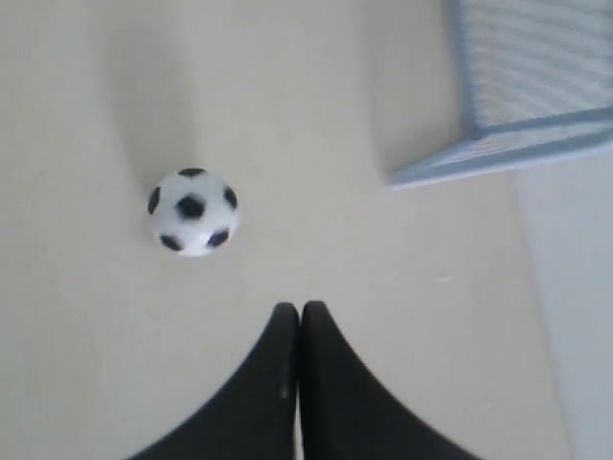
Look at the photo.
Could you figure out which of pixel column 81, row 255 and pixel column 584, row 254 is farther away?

pixel column 584, row 254

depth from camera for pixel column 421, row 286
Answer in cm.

26.8

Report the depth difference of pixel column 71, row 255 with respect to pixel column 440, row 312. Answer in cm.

-10.4

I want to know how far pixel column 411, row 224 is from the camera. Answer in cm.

26.5

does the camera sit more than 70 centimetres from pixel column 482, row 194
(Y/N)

N

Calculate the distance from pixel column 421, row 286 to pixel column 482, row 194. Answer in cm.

7.8

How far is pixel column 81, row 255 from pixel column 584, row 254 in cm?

30.3

